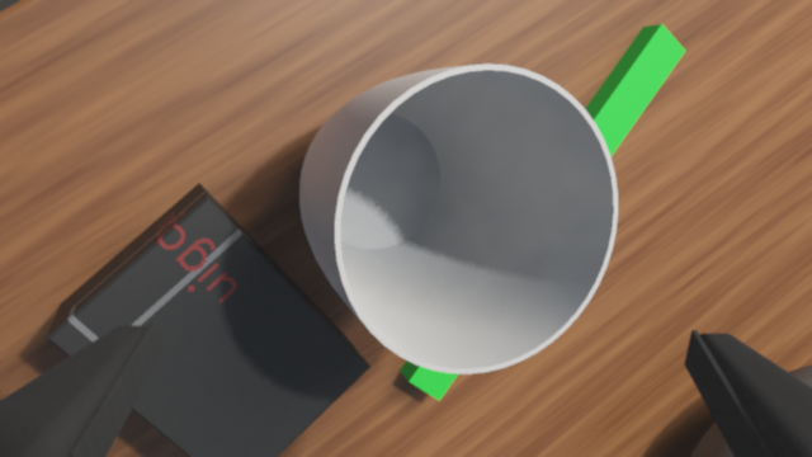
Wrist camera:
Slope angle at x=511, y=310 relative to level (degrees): 88
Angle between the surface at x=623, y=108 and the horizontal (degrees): 0
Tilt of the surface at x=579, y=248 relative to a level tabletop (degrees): 89
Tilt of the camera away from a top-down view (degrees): 23
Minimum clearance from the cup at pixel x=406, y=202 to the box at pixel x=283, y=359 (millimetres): 12
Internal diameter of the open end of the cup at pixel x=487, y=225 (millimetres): 72
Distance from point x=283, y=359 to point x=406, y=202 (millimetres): 71
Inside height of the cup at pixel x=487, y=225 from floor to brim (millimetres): 85
